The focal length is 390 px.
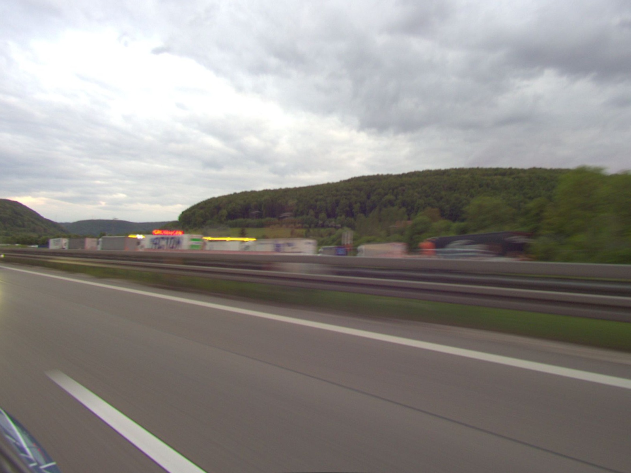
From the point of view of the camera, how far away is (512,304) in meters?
5.81

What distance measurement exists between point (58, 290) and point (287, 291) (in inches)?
297

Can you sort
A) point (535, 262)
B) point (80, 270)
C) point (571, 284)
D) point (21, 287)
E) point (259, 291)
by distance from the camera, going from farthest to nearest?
point (80, 270) > point (21, 287) > point (259, 291) > point (571, 284) > point (535, 262)

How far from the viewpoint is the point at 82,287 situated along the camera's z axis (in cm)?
1372

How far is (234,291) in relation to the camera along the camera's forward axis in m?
11.8

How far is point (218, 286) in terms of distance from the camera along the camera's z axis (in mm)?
12685

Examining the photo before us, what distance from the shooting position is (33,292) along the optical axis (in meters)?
12.6

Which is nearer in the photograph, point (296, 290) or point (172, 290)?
point (296, 290)

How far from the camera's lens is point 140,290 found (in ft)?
41.1

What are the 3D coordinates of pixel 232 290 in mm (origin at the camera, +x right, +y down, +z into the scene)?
(-2463, 1567, 11763)

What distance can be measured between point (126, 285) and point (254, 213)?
40043 millimetres

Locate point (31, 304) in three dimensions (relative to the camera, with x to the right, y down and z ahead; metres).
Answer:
(-7.00, 1.64, 9.94)

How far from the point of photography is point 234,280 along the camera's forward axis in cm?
1068

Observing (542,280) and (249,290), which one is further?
(249,290)

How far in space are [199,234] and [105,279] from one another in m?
47.5

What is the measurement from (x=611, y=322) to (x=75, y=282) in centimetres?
1694

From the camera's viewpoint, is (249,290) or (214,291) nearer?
(249,290)

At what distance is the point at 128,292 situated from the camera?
471 inches

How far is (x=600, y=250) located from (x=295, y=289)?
7598cm

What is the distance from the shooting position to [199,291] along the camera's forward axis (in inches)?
492

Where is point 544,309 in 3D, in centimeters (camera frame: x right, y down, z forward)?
(327, 101, 554)

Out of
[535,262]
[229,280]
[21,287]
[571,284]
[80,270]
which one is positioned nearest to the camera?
[535,262]

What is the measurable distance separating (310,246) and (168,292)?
5433 centimetres
